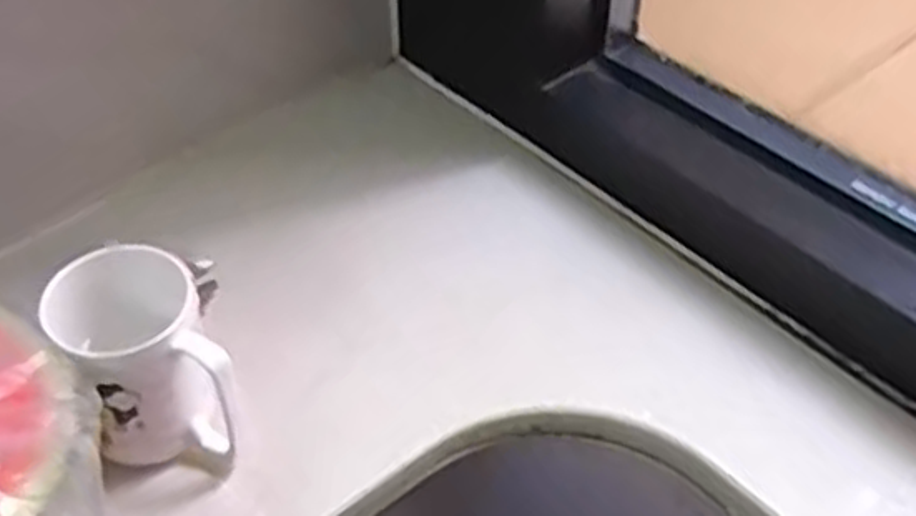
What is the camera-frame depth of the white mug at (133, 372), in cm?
54.1
